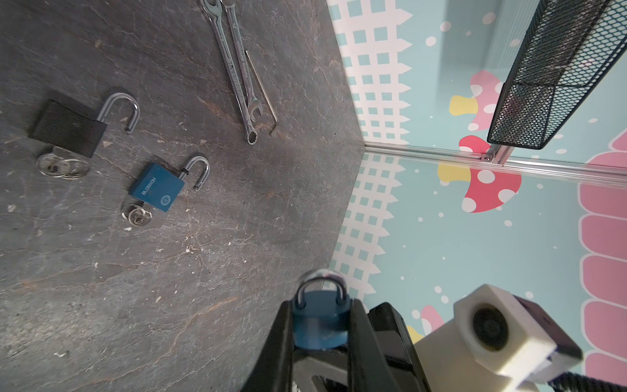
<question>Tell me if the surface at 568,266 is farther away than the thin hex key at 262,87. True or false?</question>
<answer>true</answer>
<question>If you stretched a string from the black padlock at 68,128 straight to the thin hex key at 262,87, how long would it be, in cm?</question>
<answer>21.9 cm</answer>
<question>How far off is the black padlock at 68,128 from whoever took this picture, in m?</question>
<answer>0.157 m</answer>
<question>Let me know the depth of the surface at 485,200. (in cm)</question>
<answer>68.9 cm</answer>
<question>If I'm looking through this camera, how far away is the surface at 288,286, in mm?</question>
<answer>508 mm</answer>
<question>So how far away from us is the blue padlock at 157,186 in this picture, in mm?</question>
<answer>216 mm</answer>
